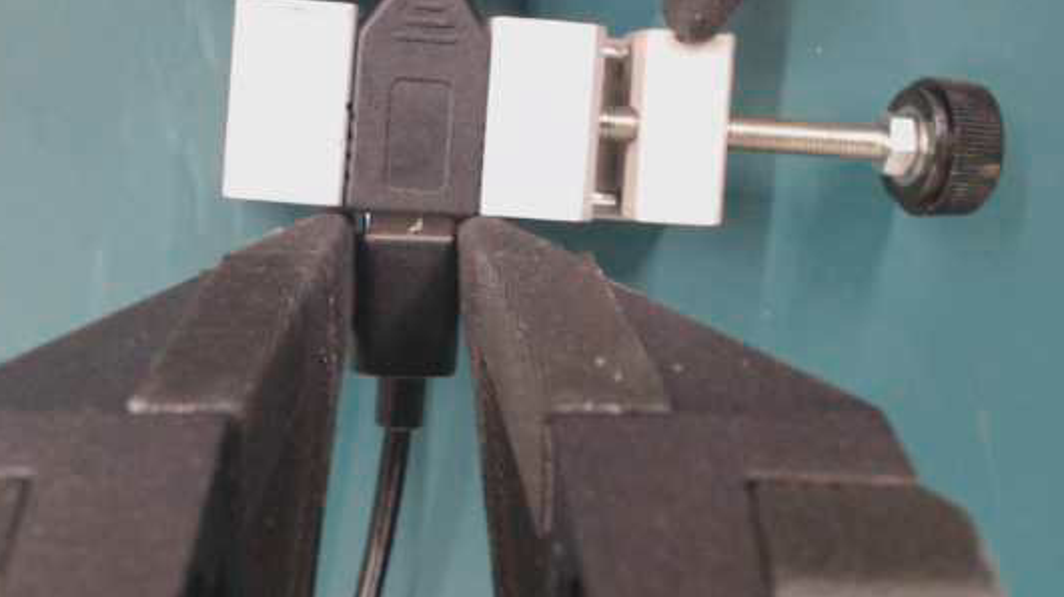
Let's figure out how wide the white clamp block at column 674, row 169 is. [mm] Just about 11 mm.
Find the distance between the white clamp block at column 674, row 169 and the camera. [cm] The depth is 16.1 cm.
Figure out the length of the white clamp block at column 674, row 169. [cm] My estimate is 2.2 cm.
